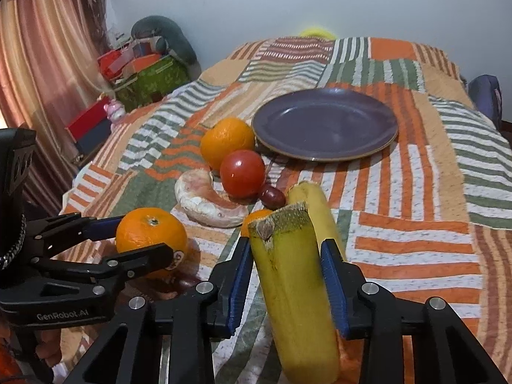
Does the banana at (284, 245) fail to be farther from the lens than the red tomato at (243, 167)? yes
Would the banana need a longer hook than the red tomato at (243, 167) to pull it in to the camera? no
